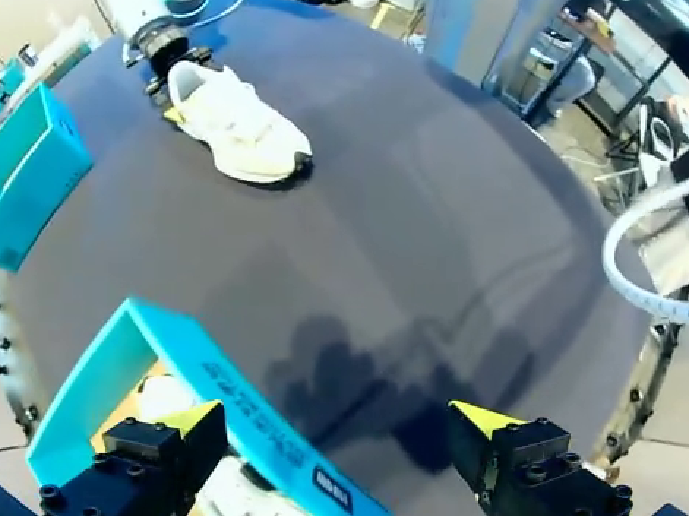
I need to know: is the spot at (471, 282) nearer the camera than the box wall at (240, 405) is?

No.

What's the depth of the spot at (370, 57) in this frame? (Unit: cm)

52.7 centimetres.

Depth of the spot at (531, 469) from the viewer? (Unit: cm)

5.3 centimetres.

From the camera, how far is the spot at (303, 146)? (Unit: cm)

37.9 centimetres.

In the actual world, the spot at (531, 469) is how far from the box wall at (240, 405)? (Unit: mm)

270 millimetres.

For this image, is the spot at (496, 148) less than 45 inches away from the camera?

Yes.

